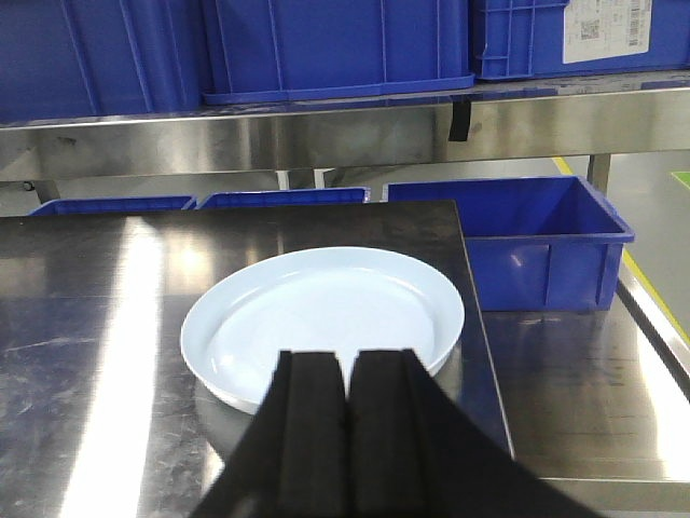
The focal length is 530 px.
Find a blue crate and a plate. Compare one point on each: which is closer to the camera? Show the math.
Blue crate: pixel (544, 237), depth ≈ 103.6 cm
Plate: pixel (343, 301), depth ≈ 39.7 cm
Comparison: 39.7 < 103.6
Answer: plate
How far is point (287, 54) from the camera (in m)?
0.69
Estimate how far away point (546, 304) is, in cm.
110.4
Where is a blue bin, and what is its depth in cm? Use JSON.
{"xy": [521, 35], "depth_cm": 68.2}
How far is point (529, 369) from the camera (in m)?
0.95
